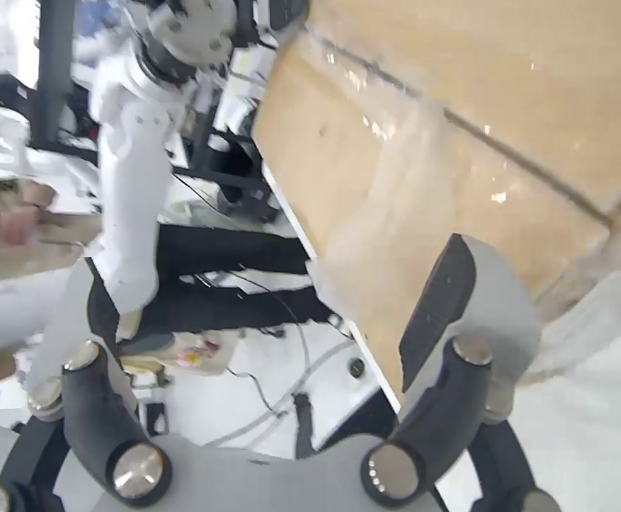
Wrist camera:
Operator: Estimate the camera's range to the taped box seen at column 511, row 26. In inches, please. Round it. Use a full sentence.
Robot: The taped box seen at column 511, row 26 has a depth from the camera of 5 inches.
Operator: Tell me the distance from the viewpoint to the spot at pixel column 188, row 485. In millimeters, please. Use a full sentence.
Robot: The camera sees the spot at pixel column 188, row 485 at a depth of 58 millimeters.
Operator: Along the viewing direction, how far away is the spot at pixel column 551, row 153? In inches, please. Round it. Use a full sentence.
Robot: The range from the camera to the spot at pixel column 551, row 153 is 5 inches.
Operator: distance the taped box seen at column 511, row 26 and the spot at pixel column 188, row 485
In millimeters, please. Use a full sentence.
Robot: distance from the taped box seen at column 511, row 26 to the spot at pixel column 188, row 485 is roughly 181 millimeters
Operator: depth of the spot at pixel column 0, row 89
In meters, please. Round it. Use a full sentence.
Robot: The range from the camera to the spot at pixel column 0, row 89 is 1.12 meters.
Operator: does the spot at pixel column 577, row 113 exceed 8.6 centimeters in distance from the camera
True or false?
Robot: True
